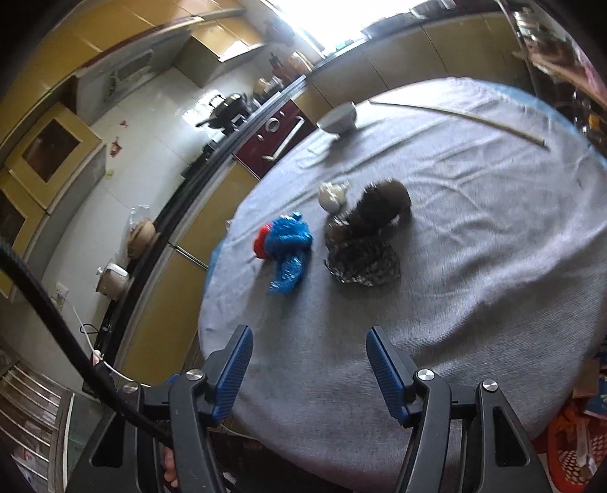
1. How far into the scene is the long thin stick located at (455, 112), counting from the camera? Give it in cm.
30
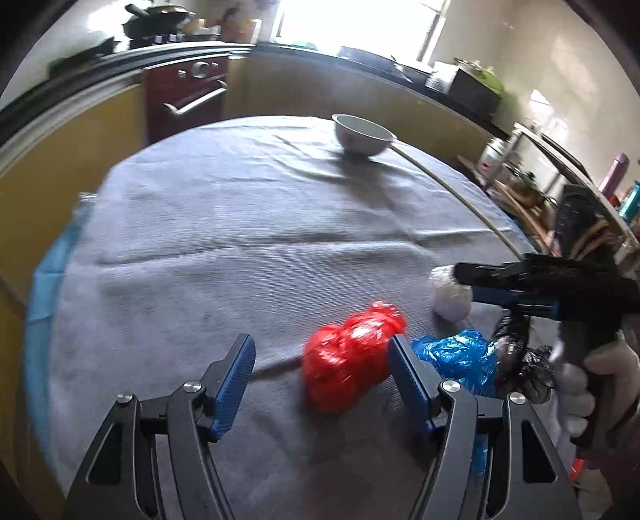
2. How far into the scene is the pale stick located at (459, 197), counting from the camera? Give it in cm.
43
